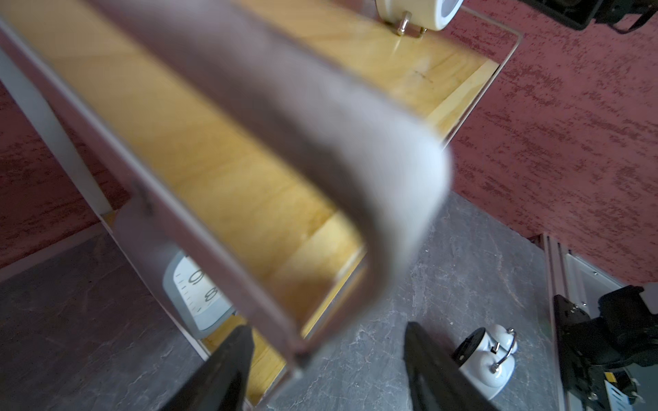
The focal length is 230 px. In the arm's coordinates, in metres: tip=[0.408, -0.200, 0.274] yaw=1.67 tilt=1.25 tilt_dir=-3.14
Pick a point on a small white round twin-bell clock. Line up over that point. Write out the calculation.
Small white round twin-bell clock: at (430, 14)
Where the gripper would land: (326, 334)
Gap right in the picture ≈ 0.050 m
Gap up in the picture ≈ 0.165 m
Picture right, in the arm's axes = (cos(yaw), sin(yaw)) = (cos(1.67), sin(1.67)) = (-0.099, 0.995)
Picture up, in the arm's axes = (-sin(yaw), cos(yaw)) = (-0.995, -0.099)
Move = gap right × picture right + gap up × picture up = 0.050 × (-0.099, 0.995) + 0.165 × (-0.995, -0.099) = (-0.169, 0.033) m
New position = tip + move = (0.408, -0.200) + (-0.169, 0.033) = (0.239, -0.167) m
Length of the move = √((-0.169)² + 0.033²) = 0.172 m
Lined up before moving (within 0.02 m)? 0.172 ≥ 0.02, so no
